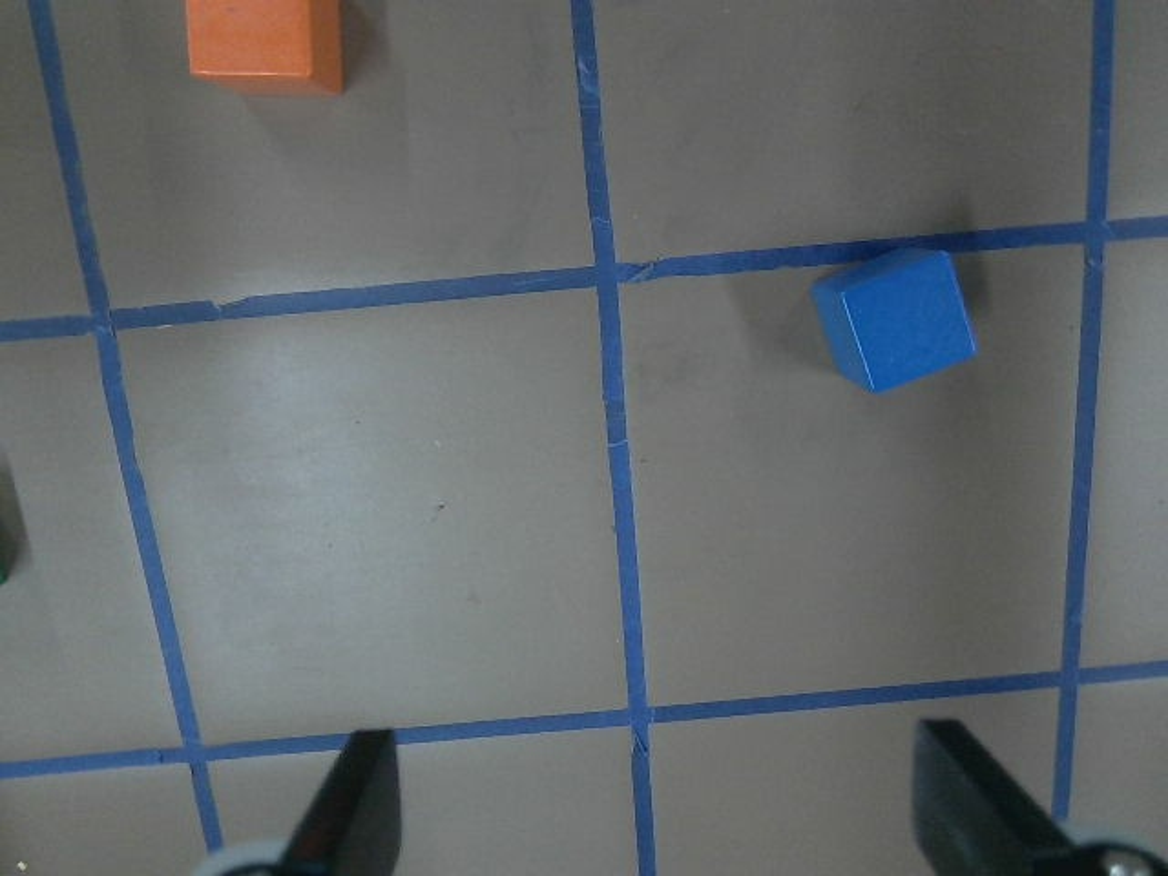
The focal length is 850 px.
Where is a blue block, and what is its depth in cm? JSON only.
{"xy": [895, 318], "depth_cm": 36.7}
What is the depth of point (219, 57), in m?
0.343
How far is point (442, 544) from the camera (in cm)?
44.5
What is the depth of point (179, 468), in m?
0.433
